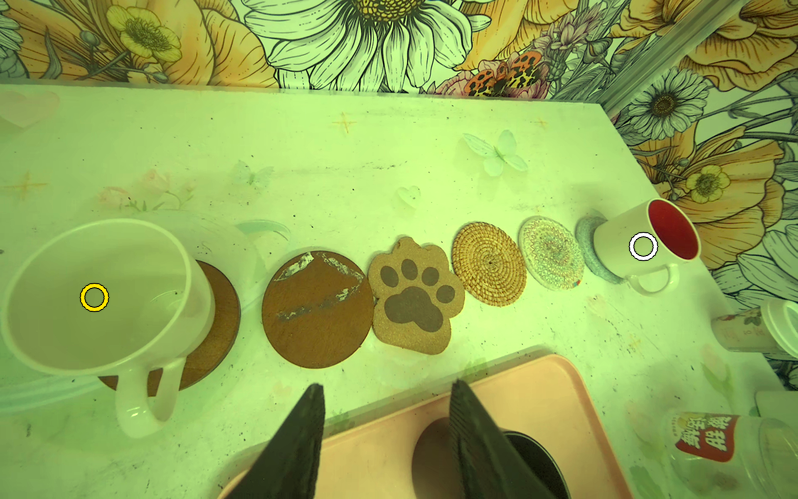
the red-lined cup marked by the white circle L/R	right
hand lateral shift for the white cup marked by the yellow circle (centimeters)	left 19.8
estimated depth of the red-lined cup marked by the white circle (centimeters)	35.5
